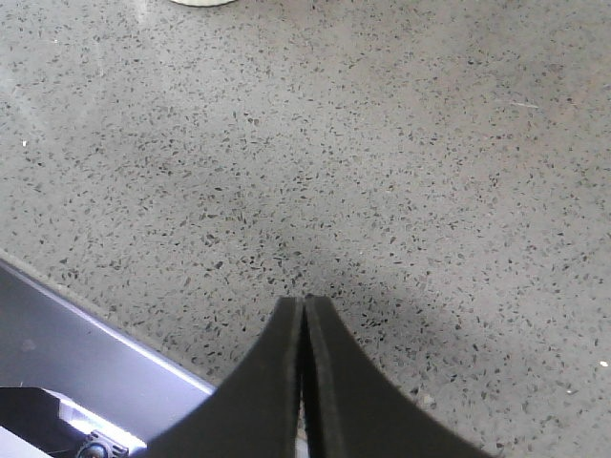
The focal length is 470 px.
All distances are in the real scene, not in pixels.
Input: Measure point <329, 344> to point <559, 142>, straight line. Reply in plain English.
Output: The direct distance between point <329, 344> and point <559, 142> works out to 22.3 centimetres.
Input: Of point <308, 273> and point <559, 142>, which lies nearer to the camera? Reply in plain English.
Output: In this photo, of point <308, 273> and point <559, 142>, the one closer to the camera is point <308, 273>.
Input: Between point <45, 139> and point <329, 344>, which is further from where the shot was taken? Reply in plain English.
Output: As for point <329, 344> and point <45, 139>, the farther away is point <45, 139>.
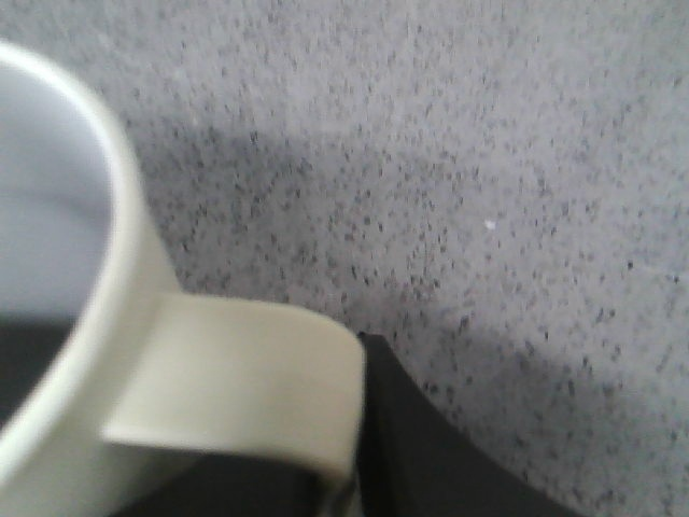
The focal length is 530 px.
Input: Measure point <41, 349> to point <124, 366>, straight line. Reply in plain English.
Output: The direct distance between point <41, 349> and point <124, 366> works out to 9.3 centimetres.
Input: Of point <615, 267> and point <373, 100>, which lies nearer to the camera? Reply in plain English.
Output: In this photo, of point <615, 267> and point <373, 100>, the one closer to the camera is point <615, 267>.
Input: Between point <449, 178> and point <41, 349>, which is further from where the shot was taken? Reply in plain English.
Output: As for point <41, 349> and point <449, 178>, the farther away is point <449, 178>.
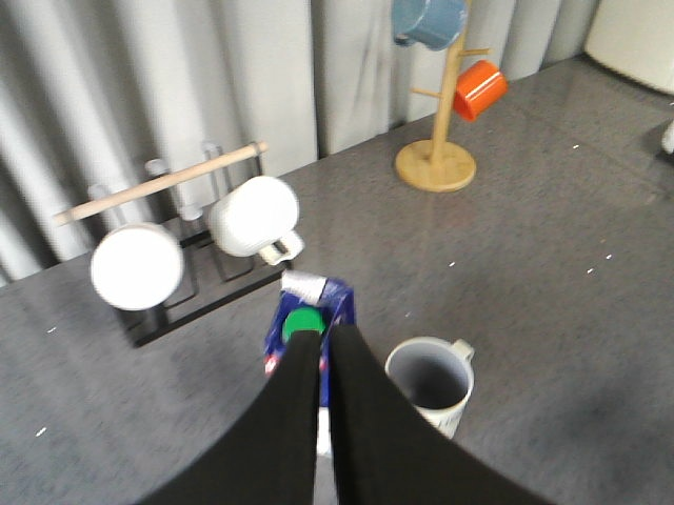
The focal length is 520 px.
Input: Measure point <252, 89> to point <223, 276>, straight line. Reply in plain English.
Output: The direct distance between point <252, 89> and point <223, 276> works out to 26.9 centimetres.
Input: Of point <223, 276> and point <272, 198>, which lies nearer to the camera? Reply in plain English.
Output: In this photo, of point <223, 276> and point <272, 198>, the one closer to the camera is point <272, 198>.
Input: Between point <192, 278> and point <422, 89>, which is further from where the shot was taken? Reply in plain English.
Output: As for point <422, 89> and point <192, 278>, the farther away is point <422, 89>.
